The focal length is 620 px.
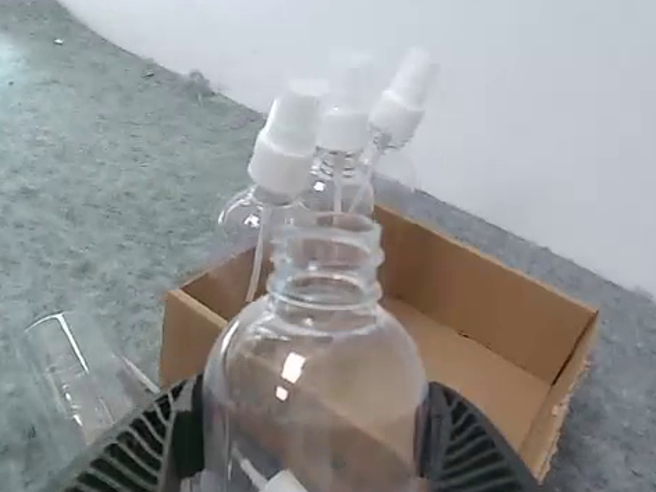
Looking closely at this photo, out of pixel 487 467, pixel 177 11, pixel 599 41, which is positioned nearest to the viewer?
pixel 487 467

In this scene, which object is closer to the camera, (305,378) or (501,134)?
(305,378)

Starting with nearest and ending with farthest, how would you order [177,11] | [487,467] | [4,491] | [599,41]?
[487,467] → [4,491] → [599,41] → [177,11]

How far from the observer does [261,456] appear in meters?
0.111

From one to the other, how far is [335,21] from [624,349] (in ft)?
1.142

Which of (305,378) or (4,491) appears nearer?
(305,378)

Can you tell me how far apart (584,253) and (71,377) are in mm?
394

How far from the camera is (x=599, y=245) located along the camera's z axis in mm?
494

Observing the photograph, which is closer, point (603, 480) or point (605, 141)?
point (603, 480)

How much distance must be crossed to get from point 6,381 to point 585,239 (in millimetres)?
418

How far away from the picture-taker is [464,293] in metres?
0.358

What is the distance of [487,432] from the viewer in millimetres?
108

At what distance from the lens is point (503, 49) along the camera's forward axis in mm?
484

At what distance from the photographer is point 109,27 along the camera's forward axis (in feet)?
2.255

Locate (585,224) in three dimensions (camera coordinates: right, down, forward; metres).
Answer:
(0.198, -0.016, 0.495)

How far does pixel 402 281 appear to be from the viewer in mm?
376

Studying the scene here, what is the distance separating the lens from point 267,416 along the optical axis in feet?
0.361

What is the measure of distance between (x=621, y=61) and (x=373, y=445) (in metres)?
0.421

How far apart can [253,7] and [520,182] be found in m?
0.286

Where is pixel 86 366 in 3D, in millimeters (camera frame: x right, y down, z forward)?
(-106, 53, 269)

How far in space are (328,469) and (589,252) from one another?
44.0cm

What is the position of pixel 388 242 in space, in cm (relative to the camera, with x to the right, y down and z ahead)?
(3.6, -0.2, 37.2)

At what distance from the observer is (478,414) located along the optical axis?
0.375 ft
